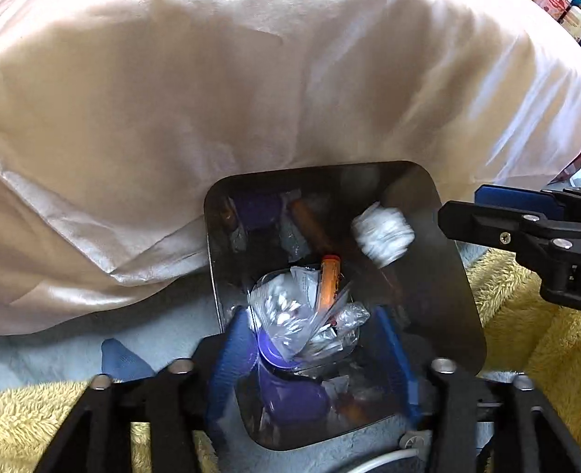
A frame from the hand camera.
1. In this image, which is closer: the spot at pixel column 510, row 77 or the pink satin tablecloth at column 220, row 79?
the pink satin tablecloth at column 220, row 79
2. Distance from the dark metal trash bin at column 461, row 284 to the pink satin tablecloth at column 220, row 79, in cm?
~22.5 centimetres
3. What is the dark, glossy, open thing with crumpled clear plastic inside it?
A trash bin
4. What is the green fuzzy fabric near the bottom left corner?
The fuzzy fabric there is yellow, not green.
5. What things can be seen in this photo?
A shiny pale cloth, a dark bin with plastic and other litter in it, yellow fuzzy fabric, and black gripper parts.
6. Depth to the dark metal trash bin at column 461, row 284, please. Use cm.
~20.5 centimetres
